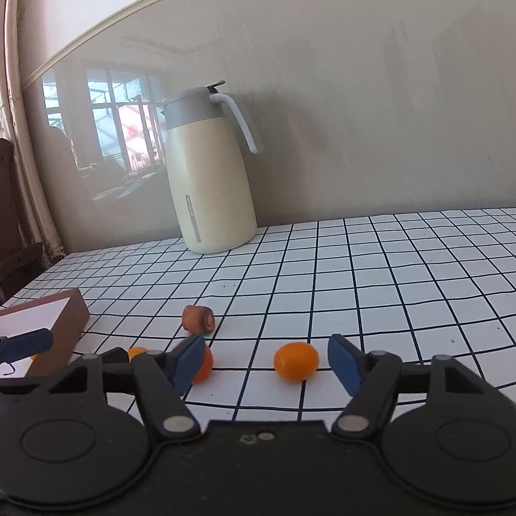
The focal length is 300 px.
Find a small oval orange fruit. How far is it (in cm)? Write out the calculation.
Pixel: (295, 359)
Edges: (273, 362), (318, 362)
Span in the image = 318 - 273 = 45 px
Actual span ≈ 3.3 cm
Depth = focal length × actual span / span in the image = 300 × 3.3 / 45 = 22.0 cm
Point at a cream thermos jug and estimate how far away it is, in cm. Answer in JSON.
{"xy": [205, 162], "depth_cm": 42.2}
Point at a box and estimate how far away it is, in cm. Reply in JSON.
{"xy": [66, 326], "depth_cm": 28.8}
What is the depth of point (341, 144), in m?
0.489
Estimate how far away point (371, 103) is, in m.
0.443
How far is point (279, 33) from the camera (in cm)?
41.2
